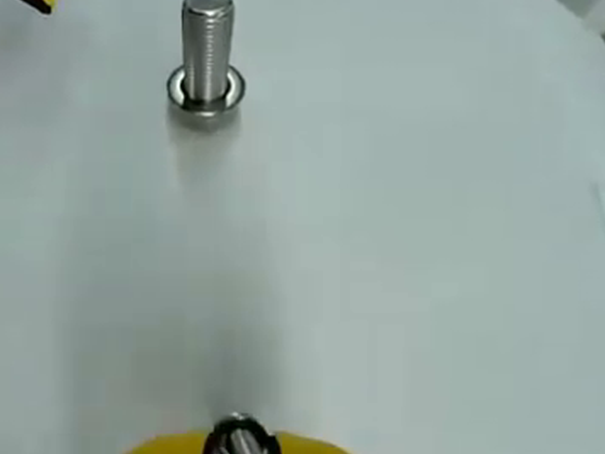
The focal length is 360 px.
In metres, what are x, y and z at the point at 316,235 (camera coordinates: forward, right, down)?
(0.161, 0.006, 0.004)

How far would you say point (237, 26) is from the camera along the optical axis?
0.198 meters

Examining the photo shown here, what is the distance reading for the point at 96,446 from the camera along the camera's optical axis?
10.6cm

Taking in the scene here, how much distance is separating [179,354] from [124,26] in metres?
0.195

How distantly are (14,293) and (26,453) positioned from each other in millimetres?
72

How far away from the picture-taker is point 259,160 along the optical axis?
16.7 centimetres

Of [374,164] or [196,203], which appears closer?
[196,203]

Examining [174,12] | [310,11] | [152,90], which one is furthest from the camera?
[310,11]

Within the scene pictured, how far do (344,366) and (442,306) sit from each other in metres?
0.060

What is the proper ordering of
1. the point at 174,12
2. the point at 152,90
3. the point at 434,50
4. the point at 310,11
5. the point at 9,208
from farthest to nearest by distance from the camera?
the point at 434,50, the point at 310,11, the point at 174,12, the point at 152,90, the point at 9,208

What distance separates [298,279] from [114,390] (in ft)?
0.292

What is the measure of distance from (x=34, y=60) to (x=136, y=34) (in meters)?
0.066

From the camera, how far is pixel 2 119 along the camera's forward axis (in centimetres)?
14.2

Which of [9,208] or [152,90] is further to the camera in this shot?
[152,90]

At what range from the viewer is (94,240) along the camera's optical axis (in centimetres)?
13.5

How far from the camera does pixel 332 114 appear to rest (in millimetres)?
188

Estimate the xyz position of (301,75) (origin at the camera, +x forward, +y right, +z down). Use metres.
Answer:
(0.194, 0.003, -0.086)

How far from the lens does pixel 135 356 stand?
0.406 feet

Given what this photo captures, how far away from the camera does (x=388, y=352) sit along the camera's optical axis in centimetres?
15.2

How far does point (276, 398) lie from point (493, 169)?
191mm

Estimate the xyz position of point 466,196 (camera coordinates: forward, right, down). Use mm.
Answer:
(195, 96, -20)

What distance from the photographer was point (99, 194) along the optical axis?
0.466ft
